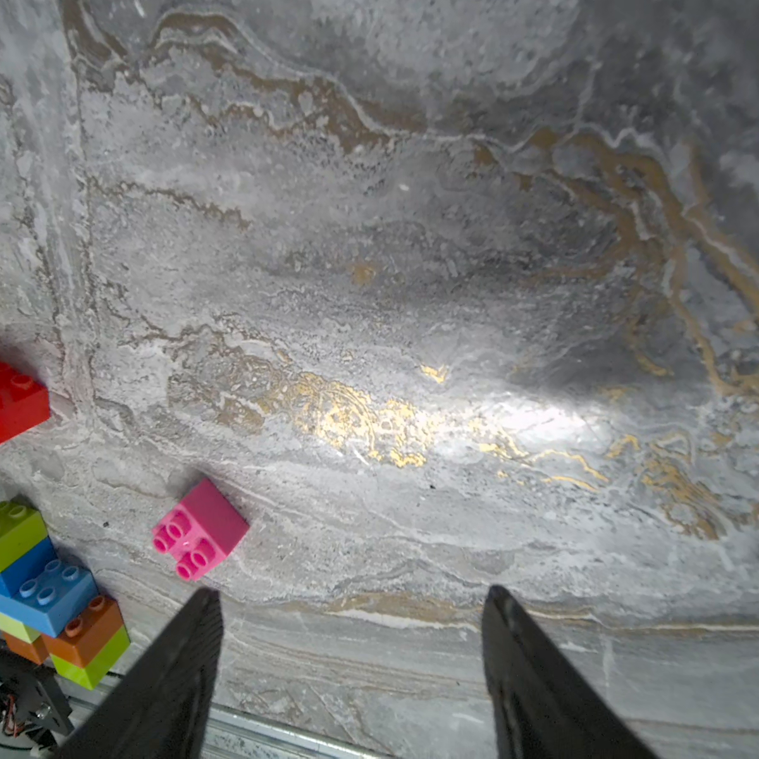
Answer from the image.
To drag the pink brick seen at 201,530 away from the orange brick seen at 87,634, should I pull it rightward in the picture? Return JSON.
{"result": "yes"}
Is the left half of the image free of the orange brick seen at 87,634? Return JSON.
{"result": "no"}
